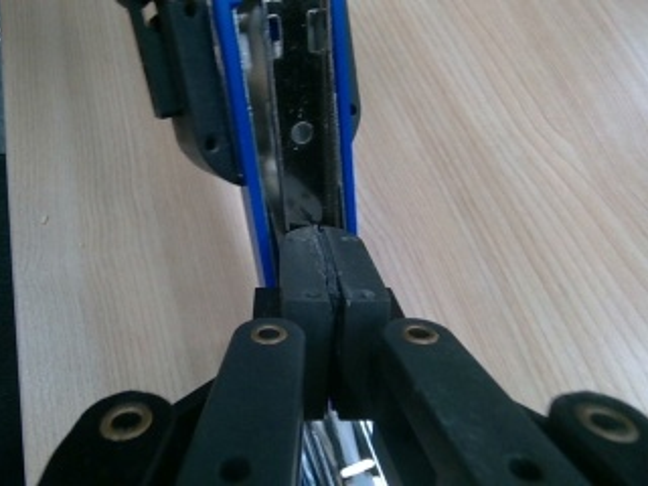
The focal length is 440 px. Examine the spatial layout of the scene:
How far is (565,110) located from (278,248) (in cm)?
21.5

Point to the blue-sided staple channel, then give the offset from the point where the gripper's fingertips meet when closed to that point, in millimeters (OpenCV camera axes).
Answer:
(300, 122), offset (-3, -31, -23)

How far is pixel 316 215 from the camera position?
0.098 metres

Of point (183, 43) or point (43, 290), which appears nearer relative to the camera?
point (183, 43)

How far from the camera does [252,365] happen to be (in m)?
0.063

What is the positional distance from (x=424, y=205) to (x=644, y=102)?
0.157 metres

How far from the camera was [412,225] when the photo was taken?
0.194 metres

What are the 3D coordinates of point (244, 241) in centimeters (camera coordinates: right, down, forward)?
(-3.2, 0.0, 17.4)

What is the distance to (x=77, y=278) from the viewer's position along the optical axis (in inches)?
6.07

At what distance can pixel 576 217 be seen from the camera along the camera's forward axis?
214 mm

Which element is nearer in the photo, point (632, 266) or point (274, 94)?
point (274, 94)

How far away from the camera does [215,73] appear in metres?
0.084

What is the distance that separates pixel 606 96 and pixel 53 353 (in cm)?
29.7

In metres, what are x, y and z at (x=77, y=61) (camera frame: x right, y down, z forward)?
(-0.116, -0.086, 0.197)

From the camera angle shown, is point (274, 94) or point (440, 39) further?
point (440, 39)

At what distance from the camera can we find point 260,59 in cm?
8.5

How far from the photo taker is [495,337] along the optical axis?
179mm

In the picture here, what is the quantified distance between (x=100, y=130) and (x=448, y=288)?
162 millimetres
